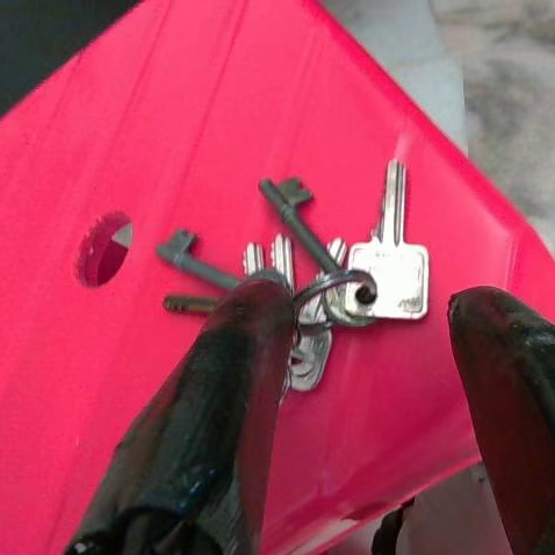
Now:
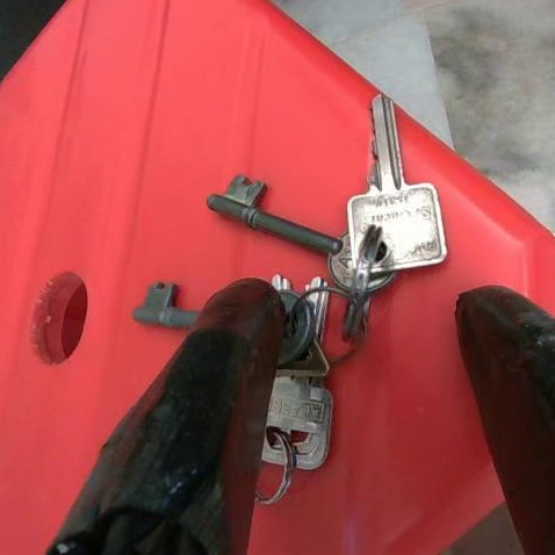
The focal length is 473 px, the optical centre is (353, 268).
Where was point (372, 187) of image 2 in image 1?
moved
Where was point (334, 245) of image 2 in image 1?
moved
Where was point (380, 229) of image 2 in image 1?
moved
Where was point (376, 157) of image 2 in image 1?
moved
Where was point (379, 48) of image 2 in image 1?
[415, 83]
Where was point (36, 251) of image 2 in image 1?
[92, 191]
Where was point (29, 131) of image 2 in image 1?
[104, 92]
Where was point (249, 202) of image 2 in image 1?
moved
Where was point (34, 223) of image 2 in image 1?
[94, 168]
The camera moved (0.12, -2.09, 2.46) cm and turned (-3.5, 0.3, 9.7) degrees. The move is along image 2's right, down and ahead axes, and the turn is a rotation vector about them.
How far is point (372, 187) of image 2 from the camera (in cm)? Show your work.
Same point in image 1: it moved, so can't triangulate
Estimated depth: about 12.2 cm
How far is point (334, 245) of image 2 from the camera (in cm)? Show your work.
Same point in image 1: it moved, so can't triangulate
Estimated depth: about 12.1 cm
